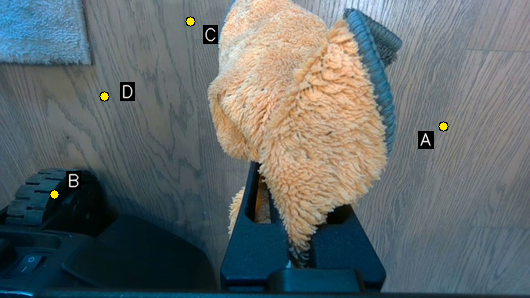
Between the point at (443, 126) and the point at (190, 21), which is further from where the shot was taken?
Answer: the point at (443, 126)
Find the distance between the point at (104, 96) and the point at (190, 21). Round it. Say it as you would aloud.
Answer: eighteen centimetres
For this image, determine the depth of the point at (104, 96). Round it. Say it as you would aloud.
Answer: forty-two centimetres
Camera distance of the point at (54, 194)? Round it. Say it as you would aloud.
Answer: thirty-eight centimetres
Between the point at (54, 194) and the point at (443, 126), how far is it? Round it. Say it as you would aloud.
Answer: sixty centimetres
